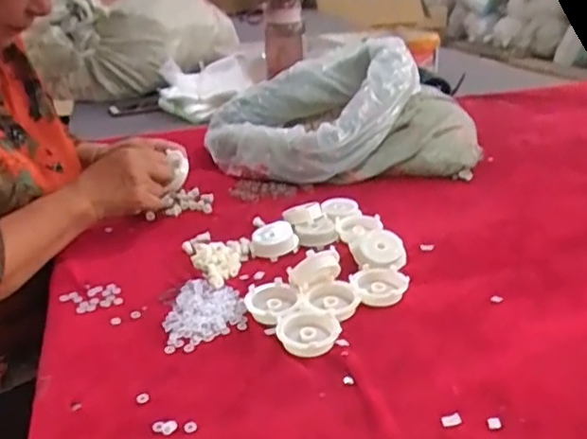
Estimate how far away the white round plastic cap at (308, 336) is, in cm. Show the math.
Edges: (275, 331), (341, 331)
Real size ≈ 6.2 cm
Size in the image = 341 − 275 = 66 px
Focal length ≈ 600 px
Distance = focal length × real size / size in the image = 600 × 6.2 / 66 = 56.4 cm
